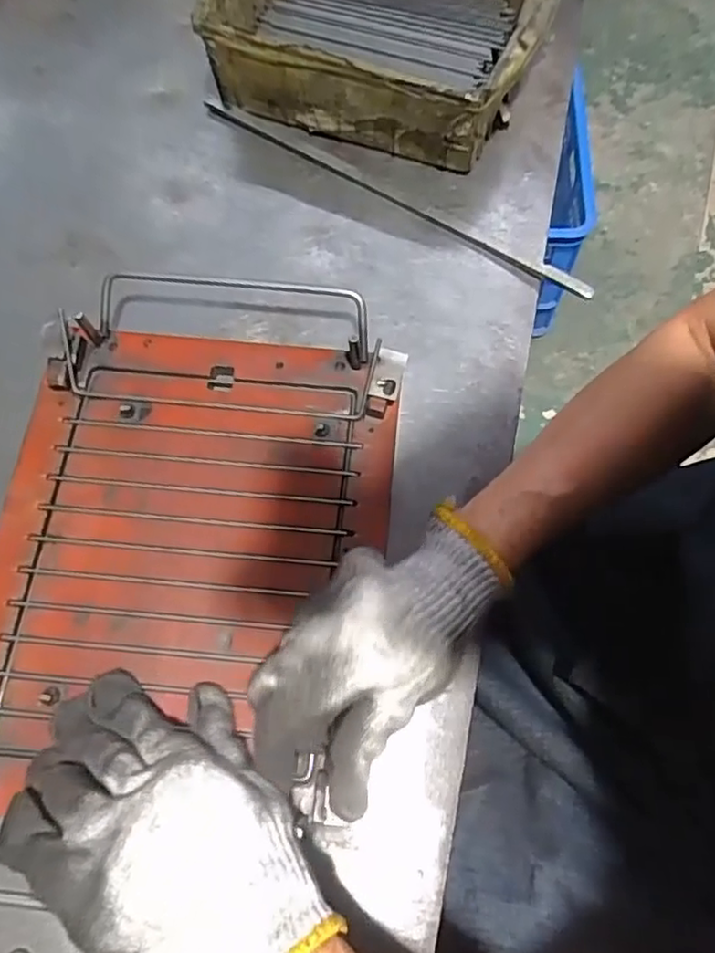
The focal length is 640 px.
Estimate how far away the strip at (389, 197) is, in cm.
50.6
